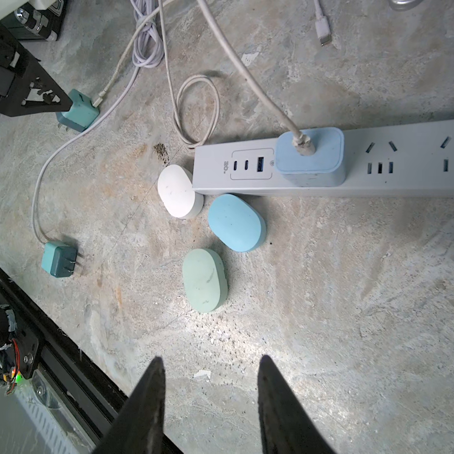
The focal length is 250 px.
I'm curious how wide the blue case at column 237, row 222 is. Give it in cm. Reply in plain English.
Around 4.0 centimetres, I'd say.
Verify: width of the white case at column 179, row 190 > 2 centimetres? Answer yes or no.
Yes.
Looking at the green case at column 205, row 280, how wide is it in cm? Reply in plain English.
About 4.3 centimetres.
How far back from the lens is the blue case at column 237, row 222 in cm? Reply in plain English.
Maybe 23.6 centimetres.
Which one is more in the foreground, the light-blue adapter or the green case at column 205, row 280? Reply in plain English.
The light-blue adapter.
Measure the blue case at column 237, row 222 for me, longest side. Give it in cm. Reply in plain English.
I'd put the blue case at column 237, row 222 at 6.0 centimetres.
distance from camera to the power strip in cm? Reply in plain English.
17.2 centimetres or so.
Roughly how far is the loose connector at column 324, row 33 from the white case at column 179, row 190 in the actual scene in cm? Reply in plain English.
roughly 19.4 centimetres
